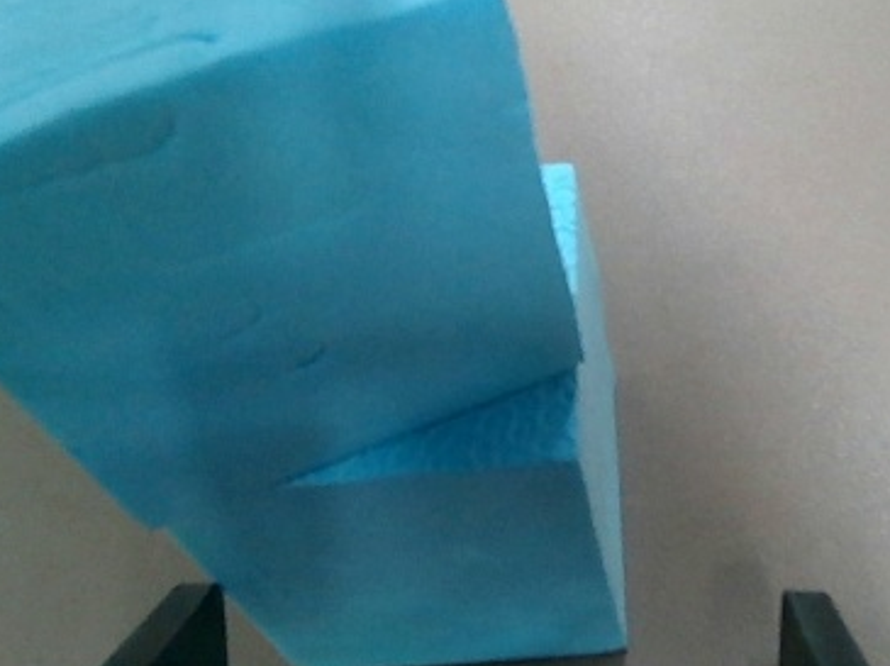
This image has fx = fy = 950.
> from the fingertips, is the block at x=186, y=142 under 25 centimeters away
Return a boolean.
True
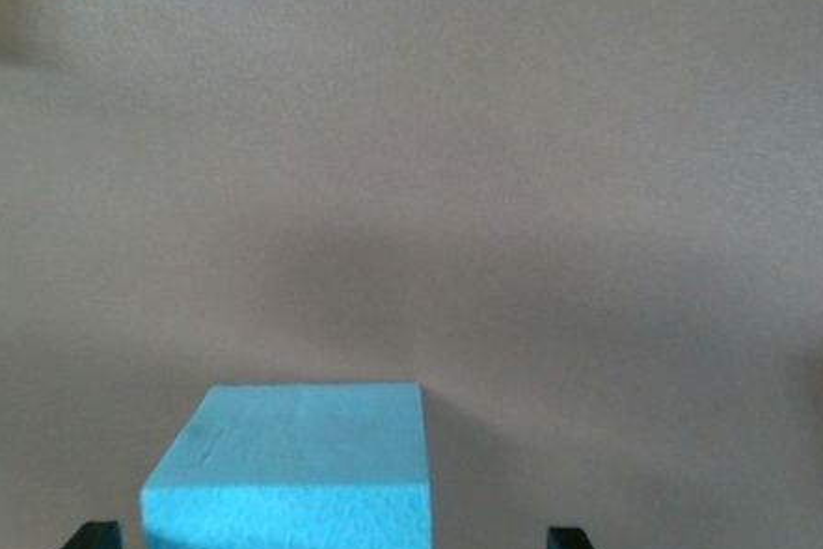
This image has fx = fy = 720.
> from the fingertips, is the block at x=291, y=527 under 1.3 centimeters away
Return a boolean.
False
